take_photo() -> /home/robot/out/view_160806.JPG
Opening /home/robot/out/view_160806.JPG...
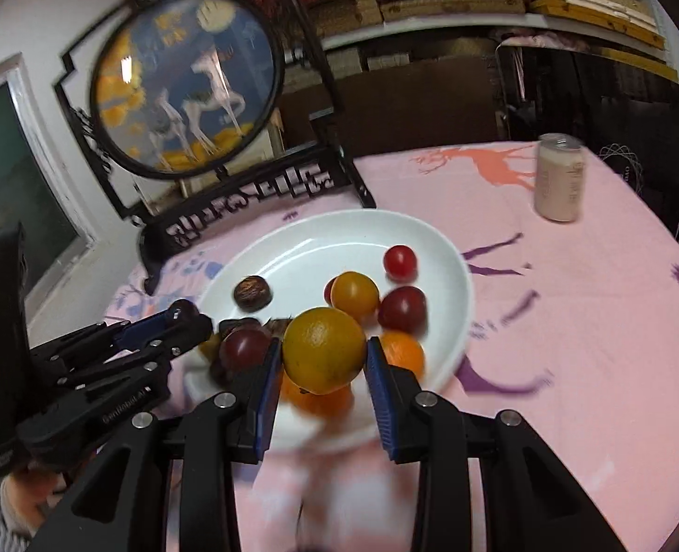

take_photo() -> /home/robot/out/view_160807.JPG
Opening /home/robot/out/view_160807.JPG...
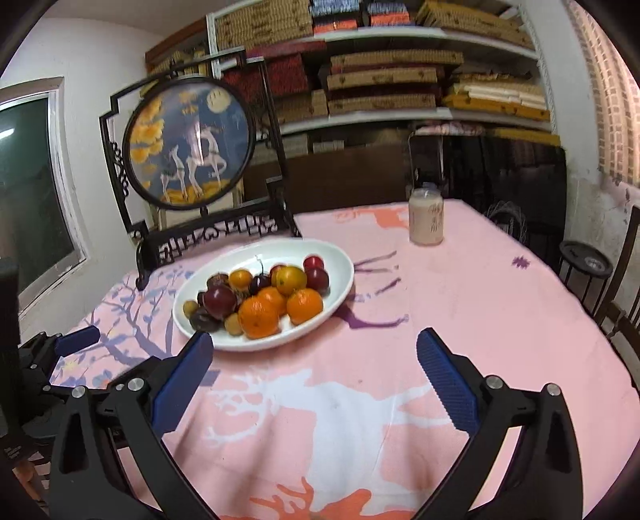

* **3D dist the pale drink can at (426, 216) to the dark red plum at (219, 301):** 338 mm.
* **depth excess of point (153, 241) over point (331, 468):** 351 mm.
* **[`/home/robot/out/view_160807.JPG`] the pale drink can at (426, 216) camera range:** 378 mm.
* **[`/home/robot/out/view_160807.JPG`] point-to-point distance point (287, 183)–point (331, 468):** 509 mm.
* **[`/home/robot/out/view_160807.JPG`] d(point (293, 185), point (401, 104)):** 672 mm.
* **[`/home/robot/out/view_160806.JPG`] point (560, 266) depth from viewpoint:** 210 mm.
